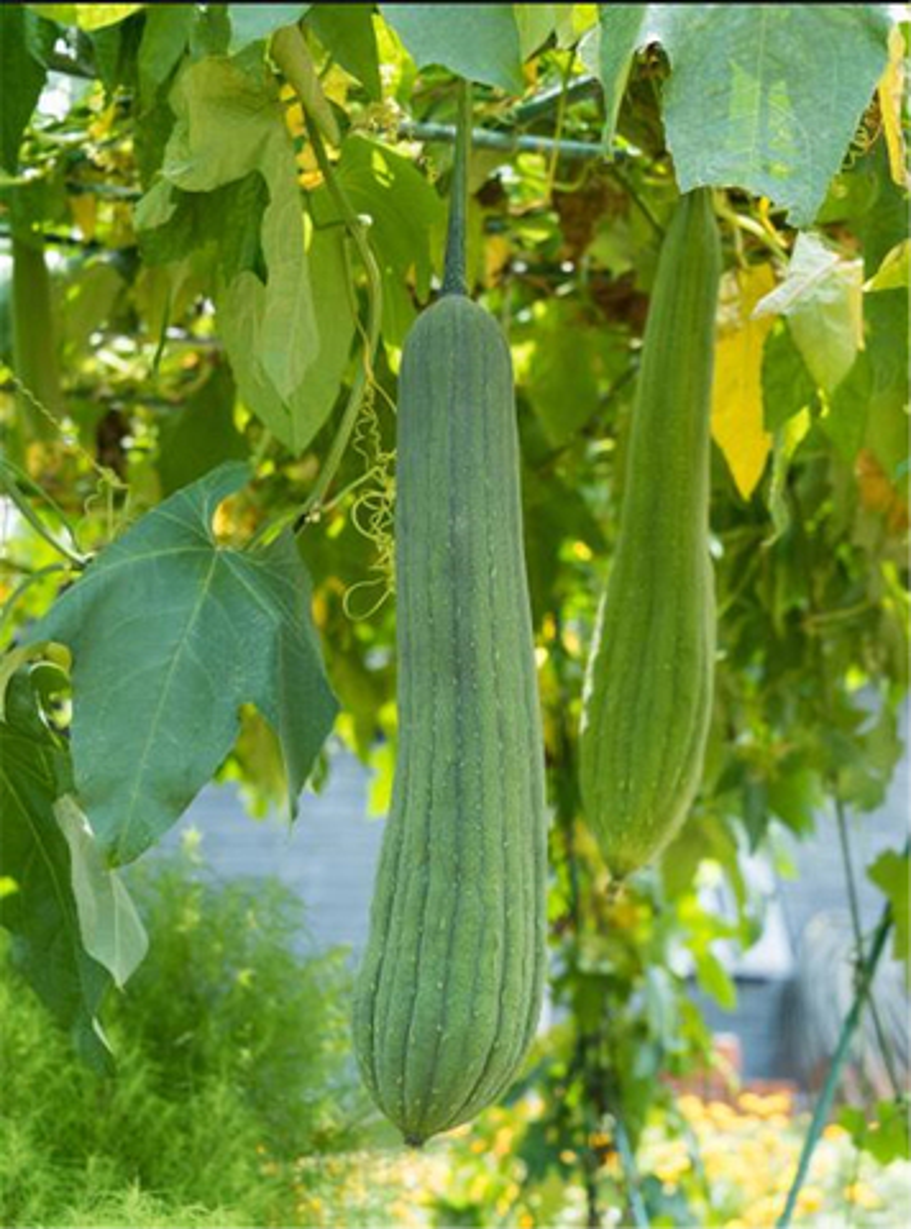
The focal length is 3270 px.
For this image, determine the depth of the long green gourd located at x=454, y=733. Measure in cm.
140.2

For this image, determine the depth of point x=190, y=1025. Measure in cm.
211.4

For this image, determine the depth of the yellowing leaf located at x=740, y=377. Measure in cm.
189.9

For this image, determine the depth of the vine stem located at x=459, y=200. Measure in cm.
147.4

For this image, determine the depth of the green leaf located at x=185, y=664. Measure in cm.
143.2

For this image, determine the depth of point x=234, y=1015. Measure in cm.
212.6

